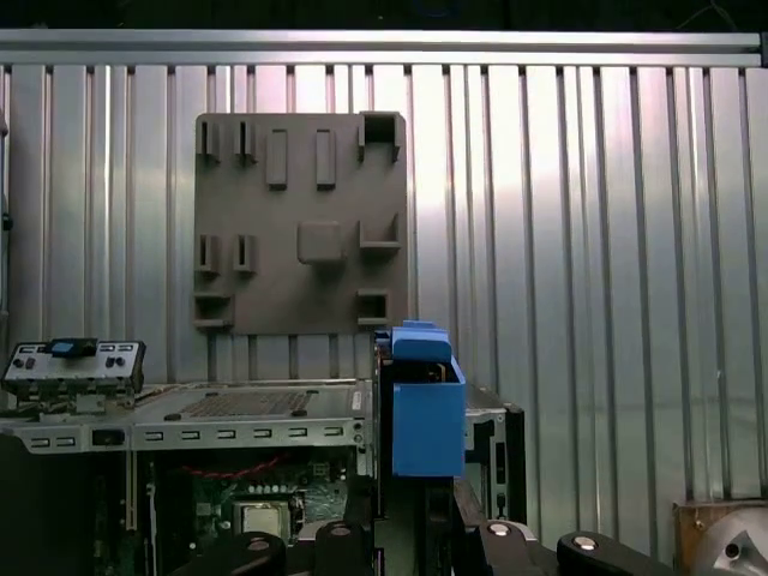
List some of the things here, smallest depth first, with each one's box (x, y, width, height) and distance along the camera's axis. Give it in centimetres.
round metal part: [572, 536, 26, 16], 10.2 cm
round metal part: [488, 523, 22, 13], 10.9 cm
silver metal bracket: [74, 395, 33, 19], 33.1 cm
green circuit board: [157, 448, 197, 124], 43.7 cm
gray plastic board: [194, 113, 214, 222], 46.4 cm

